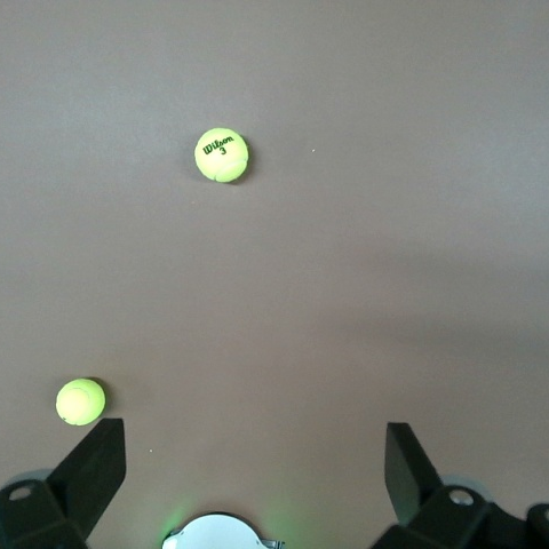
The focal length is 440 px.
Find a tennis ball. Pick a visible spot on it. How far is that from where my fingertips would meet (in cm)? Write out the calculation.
Where the fingertips would meet: pixel (255, 447), depth ≈ 16.4 cm
Tennis ball: pixel (220, 153), depth ≈ 55.4 cm
Ahead = object depth − fingertip depth = 55.4 − 16.4 = 39.0 cm
Right of the fingertips ≈ -6.9 cm
Down from the fingertips ≈ -21.9 cm
Straight-line distance = √(ahead² + right² + down²) = √(39.0² + (-6.9)² + (-21.9)²) = 45.3 cm
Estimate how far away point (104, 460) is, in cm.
13.7
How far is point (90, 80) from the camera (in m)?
0.60
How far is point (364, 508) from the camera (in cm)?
72.6
